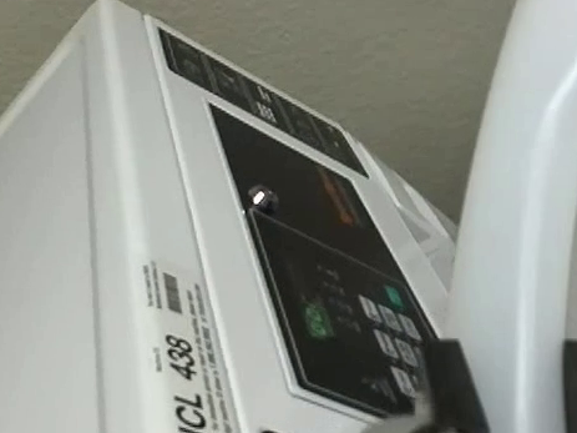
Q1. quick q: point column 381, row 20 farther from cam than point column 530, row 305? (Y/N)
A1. Y

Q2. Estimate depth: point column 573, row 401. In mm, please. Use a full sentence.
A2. The camera sees point column 573, row 401 at a depth of 151 millimeters.

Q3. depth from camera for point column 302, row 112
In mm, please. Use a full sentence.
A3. The depth of point column 302, row 112 is 793 millimeters.

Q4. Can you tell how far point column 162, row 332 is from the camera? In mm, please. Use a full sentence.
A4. The z-distance from the camera to point column 162, row 332 is 365 millimeters.

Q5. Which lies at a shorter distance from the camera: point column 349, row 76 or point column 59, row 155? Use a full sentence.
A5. In the comparison between point column 349, row 76 and point column 59, row 155, the closer to the camera is point column 59, row 155.

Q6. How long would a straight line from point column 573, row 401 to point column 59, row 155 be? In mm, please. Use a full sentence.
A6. A straight line from point column 573, row 401 to point column 59, row 155 would be 490 millimeters long.

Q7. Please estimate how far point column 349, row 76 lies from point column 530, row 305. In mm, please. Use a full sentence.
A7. The distance separating point column 349, row 76 and point column 530, row 305 is roughly 790 millimeters.

